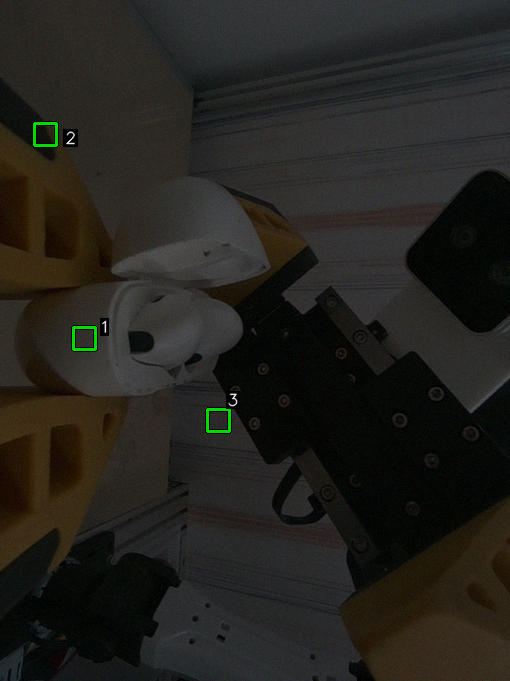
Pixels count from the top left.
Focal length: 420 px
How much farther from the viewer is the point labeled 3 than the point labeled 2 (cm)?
69.8 cm
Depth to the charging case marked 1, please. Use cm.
6.7 cm
